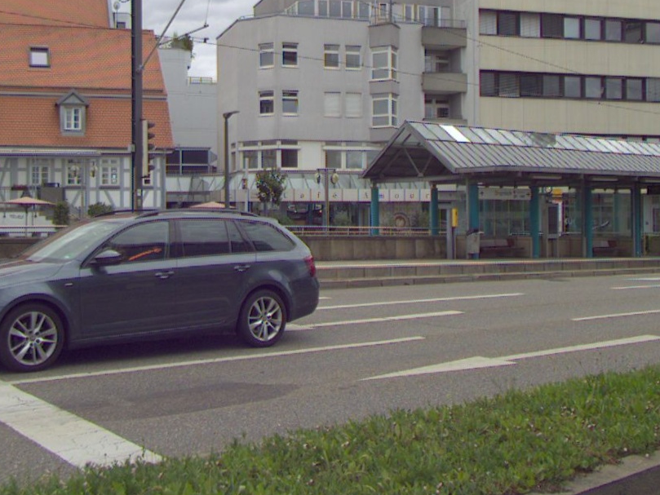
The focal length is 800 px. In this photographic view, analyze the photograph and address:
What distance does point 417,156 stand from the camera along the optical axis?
33.2 m

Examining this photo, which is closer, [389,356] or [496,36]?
[389,356]

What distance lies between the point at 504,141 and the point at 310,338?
970 inches

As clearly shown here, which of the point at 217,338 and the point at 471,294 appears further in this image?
the point at 471,294

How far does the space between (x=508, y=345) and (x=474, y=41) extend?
4623 cm

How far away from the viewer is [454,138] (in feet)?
101

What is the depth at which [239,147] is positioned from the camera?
165 ft

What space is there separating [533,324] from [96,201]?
27513 mm

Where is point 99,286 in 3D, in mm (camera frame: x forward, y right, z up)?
(7564, -2234, -370)

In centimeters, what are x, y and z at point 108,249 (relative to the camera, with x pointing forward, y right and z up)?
(882, -249, -3)

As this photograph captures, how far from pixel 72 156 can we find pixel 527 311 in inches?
1164

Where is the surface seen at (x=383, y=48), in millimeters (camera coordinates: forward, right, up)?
(50644, 3274, 12003)

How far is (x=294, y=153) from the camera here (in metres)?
49.7

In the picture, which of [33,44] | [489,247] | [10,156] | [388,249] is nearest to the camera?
[388,249]

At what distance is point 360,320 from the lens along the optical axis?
1090 centimetres

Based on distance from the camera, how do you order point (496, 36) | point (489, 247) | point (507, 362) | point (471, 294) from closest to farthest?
point (507, 362) < point (471, 294) < point (489, 247) < point (496, 36)

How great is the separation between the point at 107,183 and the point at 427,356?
105ft

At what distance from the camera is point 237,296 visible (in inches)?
340

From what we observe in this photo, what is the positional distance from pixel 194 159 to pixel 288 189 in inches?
389

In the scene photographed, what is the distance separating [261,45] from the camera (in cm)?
4927

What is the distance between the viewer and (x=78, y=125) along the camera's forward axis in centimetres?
3747

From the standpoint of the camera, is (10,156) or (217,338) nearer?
(217,338)

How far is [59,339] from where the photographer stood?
7.33 m
